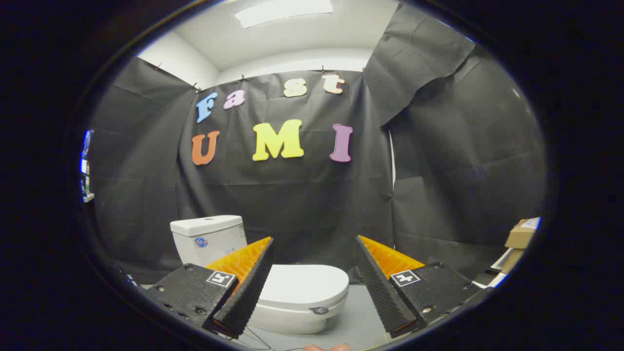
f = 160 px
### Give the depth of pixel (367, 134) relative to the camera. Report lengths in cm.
about 108.8 cm

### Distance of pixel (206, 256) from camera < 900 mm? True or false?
true

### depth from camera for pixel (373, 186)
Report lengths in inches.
about 41.9 in

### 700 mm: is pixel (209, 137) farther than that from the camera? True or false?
true

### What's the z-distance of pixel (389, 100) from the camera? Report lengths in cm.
about 87.7 cm

